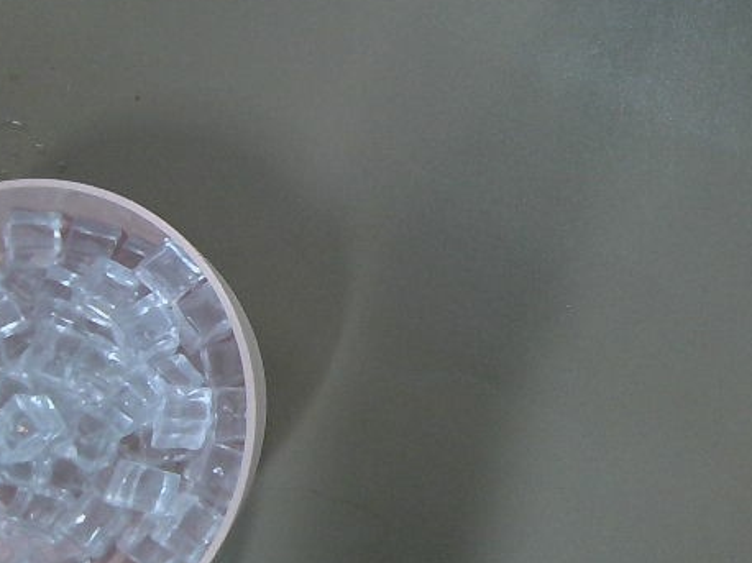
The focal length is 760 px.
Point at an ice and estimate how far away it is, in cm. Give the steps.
Position in the image: (165, 271)
Edges: (151, 253), (185, 291)
Apparent size = sqrt((185 - 151)^2 + (291 - 253)^2) = 51 px
True size ≈ 2.2 cm
Depth = focal length * true size / apparent size = 760 * 2.2 / 51 = 32.8 cm
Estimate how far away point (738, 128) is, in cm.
39.3
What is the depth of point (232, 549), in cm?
39.5
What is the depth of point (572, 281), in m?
0.39
